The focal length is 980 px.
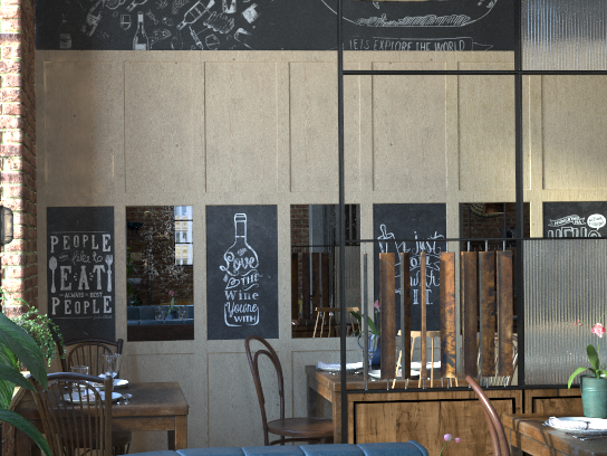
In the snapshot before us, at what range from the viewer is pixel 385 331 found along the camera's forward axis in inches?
155

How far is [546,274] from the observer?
13.4 ft

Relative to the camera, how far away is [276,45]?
5.69 meters

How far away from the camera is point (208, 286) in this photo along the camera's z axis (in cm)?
557

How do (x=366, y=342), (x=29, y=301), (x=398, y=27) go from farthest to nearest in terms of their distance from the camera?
(x=398, y=27)
(x=29, y=301)
(x=366, y=342)

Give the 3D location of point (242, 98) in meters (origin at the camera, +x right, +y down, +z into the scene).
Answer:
(-0.35, -0.74, 5.63)

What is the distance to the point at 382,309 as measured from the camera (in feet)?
12.9

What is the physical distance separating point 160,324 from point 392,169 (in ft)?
5.27

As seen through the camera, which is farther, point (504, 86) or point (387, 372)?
point (504, 86)

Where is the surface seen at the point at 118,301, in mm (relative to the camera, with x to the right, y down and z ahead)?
(-1040, 412, 5465)

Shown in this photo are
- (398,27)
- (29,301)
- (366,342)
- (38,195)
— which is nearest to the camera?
(366,342)

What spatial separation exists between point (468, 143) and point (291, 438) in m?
1.98

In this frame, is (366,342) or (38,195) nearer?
(366,342)

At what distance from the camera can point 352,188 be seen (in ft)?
18.8

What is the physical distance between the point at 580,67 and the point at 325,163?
188 centimetres

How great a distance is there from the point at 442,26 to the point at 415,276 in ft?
4.80

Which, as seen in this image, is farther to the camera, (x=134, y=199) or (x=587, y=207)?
(x=587, y=207)

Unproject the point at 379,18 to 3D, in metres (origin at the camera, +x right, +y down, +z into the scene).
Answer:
(0.43, -1.21, 5.80)

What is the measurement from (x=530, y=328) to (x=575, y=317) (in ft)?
0.62

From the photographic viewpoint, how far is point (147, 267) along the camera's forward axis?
217 inches

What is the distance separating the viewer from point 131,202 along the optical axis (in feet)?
18.0

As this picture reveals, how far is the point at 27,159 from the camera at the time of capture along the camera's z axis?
191 inches

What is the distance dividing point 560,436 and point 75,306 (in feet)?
9.48
